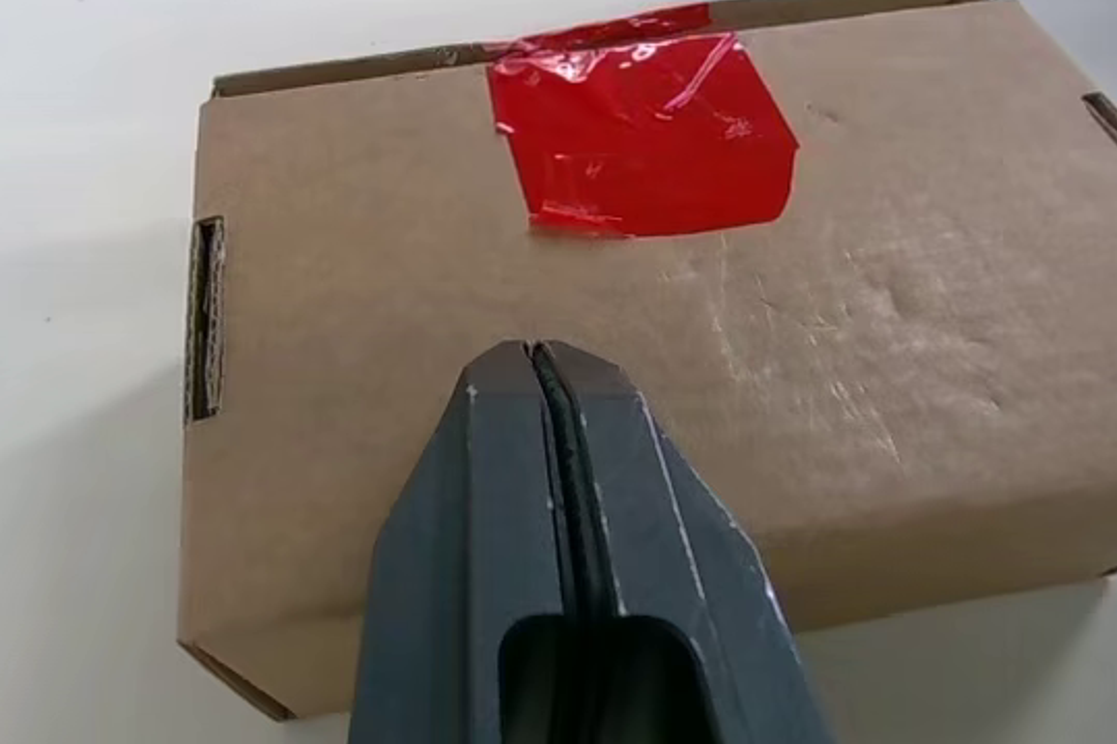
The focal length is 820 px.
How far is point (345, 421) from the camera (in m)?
0.10
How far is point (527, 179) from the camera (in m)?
0.12
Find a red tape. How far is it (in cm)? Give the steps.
Location: (645, 131)
Edge pixels: (513, 156), (776, 103)
Apparent size = sqrt((776 - 513)**2 + (156 - 103)**2) = 268 px
Physical size ~ 4.1 cm
Distance from the camera = focal length * physical size / apparent size = 820 * 4.1 / 268 = 12.5 cm
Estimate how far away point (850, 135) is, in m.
0.12
